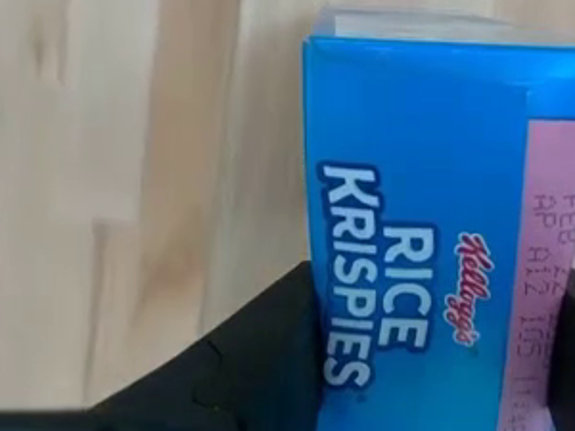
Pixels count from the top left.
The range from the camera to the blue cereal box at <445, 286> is 8.8 cm.
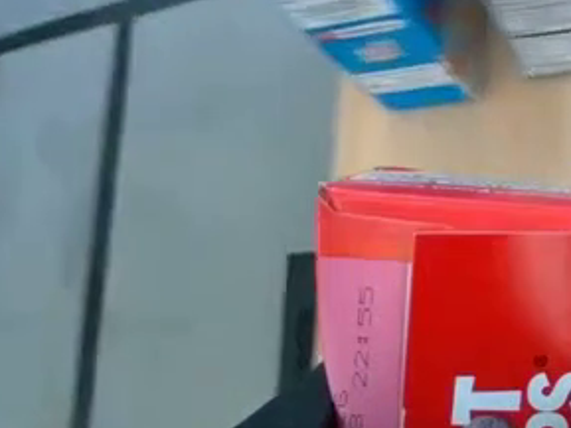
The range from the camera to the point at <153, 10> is 201.9 cm.
